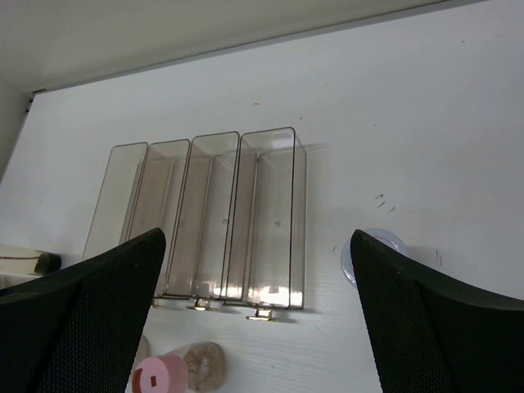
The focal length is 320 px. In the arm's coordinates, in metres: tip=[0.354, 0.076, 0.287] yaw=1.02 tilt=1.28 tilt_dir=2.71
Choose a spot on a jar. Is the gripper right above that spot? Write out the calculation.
Jar: at (193, 368)
Going straight down, the gripper lands at: (349, 291)
Gap right in the picture ≈ -0.168 m
Gap up in the picture ≈ -0.083 m
Picture right, in the arm's axes = (cos(yaw), sin(yaw)) = (cos(1.02), sin(1.02)) = (0.523, 0.852)
Picture up, in the arm's axes = (-sin(yaw), cos(yaw)) = (-0.852, 0.523)
Move = gap right · picture right + gap up · picture up = -0.168 · (0.523, 0.852) + (-0.083) · (-0.852, 0.523) = (-0.017, -0.187) m
Goal = tip + move = (0.354, 0.076) + (-0.017, -0.187) = (0.337, -0.111) m
Length of the move = √((-0.017)² + (-0.187)²) = 0.188 m
Lined up (within 0.02 m)? 0.188 ≥ 0.02, so no
